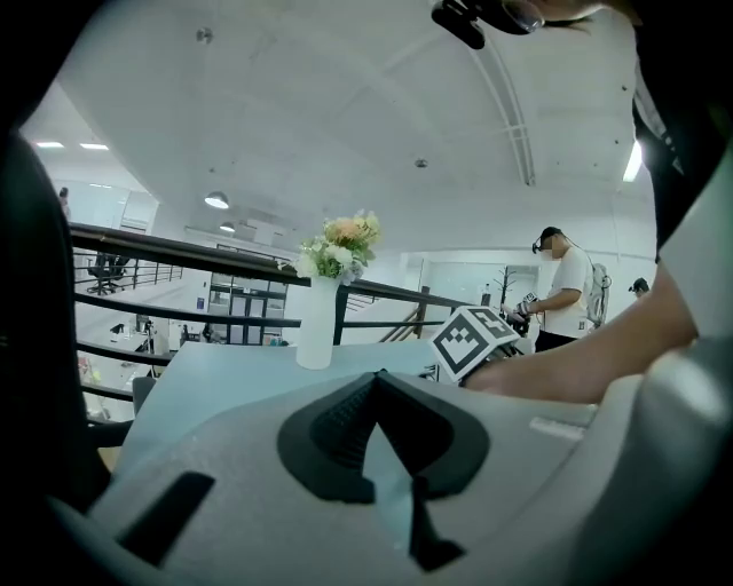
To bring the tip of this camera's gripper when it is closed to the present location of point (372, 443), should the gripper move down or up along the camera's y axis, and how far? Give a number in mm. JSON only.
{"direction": "down", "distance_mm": 173}

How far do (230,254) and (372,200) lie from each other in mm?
4375

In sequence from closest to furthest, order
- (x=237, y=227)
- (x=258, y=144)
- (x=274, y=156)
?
(x=258, y=144) < (x=274, y=156) < (x=237, y=227)

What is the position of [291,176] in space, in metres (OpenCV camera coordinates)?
(-1.857, -2.642, 3.388)

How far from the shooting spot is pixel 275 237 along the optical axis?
17.290 feet

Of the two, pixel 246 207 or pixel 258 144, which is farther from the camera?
pixel 246 207

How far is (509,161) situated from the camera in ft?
6.795

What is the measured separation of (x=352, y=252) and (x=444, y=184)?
12.709ft

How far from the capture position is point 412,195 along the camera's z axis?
3.831m

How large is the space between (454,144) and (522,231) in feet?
6.144

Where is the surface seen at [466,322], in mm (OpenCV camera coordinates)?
(110, 37, 184)

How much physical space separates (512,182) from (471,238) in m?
1.416

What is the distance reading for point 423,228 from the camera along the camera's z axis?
377.5 cm

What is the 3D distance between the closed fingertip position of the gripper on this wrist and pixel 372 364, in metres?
0.434

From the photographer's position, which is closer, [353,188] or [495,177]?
[495,177]

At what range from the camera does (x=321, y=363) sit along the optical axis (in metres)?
0.419

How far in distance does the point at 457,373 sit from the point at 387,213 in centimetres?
490.5

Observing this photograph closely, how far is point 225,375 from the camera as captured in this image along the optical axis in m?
0.267

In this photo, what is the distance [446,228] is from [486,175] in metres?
1.337

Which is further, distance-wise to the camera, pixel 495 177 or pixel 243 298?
pixel 243 298

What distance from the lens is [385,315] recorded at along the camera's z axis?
305.0 centimetres

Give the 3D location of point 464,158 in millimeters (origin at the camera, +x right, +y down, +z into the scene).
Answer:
(1618, -2313, 2381)

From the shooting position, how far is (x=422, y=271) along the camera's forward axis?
489.1 centimetres

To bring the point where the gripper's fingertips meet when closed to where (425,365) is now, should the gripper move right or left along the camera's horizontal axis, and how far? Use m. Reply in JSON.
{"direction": "right", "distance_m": 0.178}

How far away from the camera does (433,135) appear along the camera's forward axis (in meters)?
2.093

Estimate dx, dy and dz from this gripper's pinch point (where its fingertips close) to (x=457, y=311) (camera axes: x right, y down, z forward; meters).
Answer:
(0.096, -0.027, 0.087)

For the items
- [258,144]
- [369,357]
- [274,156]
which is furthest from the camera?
[274,156]
